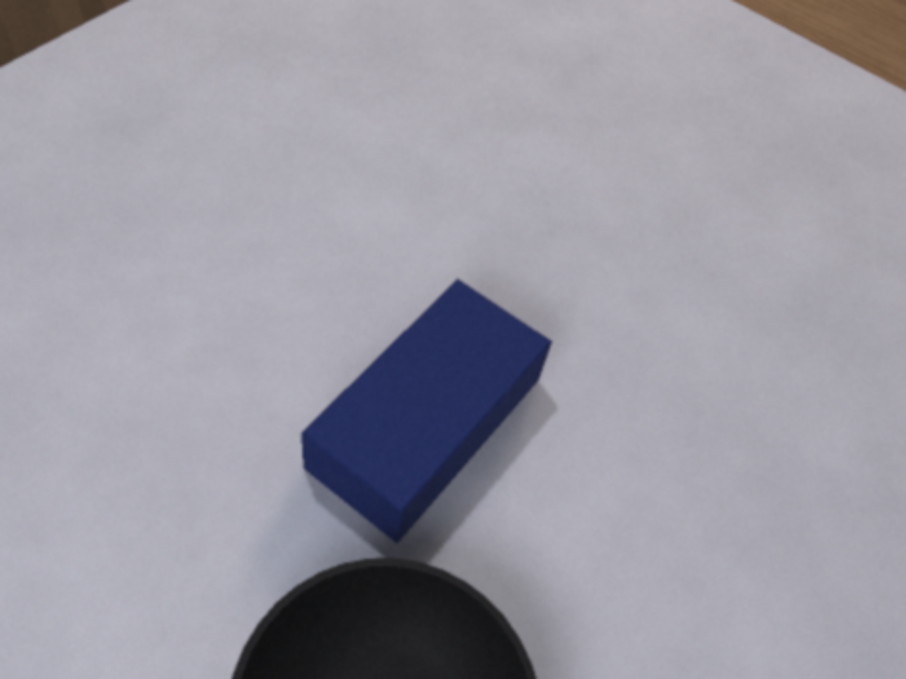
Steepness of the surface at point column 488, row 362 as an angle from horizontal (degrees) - 0 deg
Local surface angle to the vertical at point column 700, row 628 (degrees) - 90 deg
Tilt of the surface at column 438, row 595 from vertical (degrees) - 26 deg
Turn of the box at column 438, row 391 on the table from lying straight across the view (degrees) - 53 deg
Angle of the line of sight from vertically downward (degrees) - 35 deg
